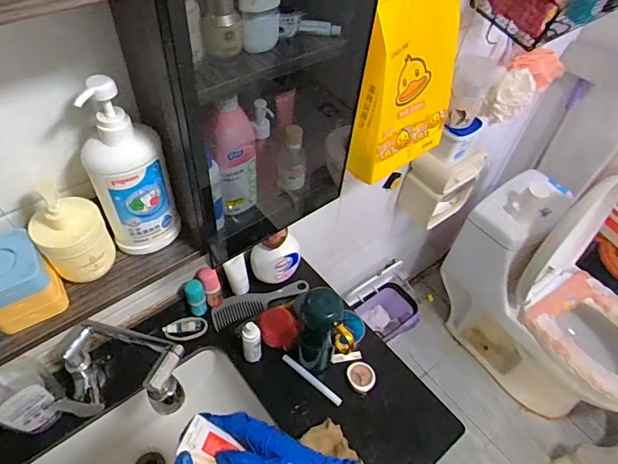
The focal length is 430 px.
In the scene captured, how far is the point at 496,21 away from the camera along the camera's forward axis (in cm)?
84.7

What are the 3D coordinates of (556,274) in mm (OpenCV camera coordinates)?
(842, 147, 1499)

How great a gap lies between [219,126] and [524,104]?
2.689ft

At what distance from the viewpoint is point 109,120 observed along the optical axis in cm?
45.6

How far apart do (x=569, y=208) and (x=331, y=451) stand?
1082 millimetres

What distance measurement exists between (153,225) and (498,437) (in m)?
1.508

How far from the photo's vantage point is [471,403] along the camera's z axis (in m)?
1.615

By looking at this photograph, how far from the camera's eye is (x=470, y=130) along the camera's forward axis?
3.519ft

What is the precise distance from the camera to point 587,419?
156.7 centimetres

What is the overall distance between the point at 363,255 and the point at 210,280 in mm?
872

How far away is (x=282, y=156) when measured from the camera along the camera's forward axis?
645 millimetres

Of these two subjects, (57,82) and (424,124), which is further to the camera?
(424,124)

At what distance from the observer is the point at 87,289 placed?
1.818 ft

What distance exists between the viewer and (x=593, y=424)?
1.562 m

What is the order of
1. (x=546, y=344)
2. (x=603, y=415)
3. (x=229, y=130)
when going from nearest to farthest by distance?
(x=229, y=130) → (x=546, y=344) → (x=603, y=415)

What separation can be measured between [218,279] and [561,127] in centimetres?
134.8

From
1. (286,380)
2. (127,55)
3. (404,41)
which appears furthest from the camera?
(286,380)

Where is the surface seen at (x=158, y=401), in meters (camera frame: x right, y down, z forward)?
(-0.218, 0.246, 0.622)

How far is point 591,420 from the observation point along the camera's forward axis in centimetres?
156.4

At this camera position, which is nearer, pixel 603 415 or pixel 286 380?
pixel 286 380

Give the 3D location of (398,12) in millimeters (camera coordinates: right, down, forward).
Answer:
(142, -350, 695)

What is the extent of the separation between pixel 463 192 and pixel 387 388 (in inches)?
25.86

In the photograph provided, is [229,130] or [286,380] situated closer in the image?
[229,130]
